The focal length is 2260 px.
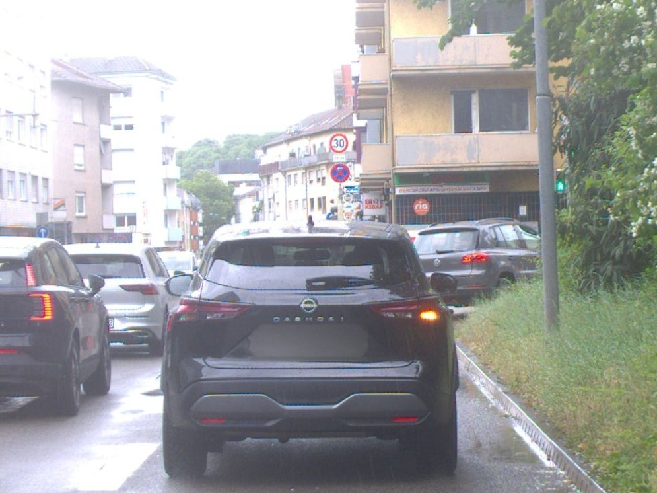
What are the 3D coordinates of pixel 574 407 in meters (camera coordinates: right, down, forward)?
(1.76, 1.15, 16.18)

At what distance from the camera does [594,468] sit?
46.0ft

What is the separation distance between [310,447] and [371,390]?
1.65 ft

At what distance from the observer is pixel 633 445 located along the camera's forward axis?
12.9m

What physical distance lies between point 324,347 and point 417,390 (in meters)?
0.59

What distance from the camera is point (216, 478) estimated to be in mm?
13127

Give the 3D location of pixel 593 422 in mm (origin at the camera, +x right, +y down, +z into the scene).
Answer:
(1772, 1168, 15074)

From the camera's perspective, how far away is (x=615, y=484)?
40.8ft

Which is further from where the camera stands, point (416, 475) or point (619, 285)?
point (619, 285)

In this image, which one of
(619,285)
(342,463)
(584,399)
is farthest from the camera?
(619,285)

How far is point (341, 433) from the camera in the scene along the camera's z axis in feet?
42.9

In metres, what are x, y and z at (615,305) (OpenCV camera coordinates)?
(2.77, 0.57, 21.86)

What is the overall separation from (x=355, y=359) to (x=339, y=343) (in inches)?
5.1

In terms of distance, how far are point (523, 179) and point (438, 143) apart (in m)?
2.99

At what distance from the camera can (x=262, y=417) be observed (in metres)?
13.1

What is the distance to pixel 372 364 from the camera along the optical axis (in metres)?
13.1

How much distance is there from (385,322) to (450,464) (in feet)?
2.99

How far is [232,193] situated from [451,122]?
5477cm

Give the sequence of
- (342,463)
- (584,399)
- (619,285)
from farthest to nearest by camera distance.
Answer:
(619,285), (584,399), (342,463)

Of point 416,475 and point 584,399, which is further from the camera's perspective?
point 584,399

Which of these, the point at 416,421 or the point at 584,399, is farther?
the point at 584,399

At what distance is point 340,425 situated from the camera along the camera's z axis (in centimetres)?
1304

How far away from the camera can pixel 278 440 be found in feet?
43.2
